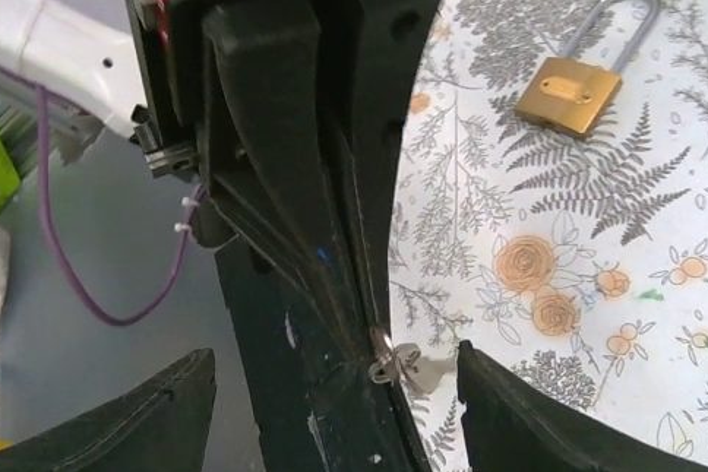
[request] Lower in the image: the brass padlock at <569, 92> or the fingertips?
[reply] the fingertips
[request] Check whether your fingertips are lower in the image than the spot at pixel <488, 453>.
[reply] no
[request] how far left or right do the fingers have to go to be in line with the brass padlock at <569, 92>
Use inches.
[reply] right 6.1
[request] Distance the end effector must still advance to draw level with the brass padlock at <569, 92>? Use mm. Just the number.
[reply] 267
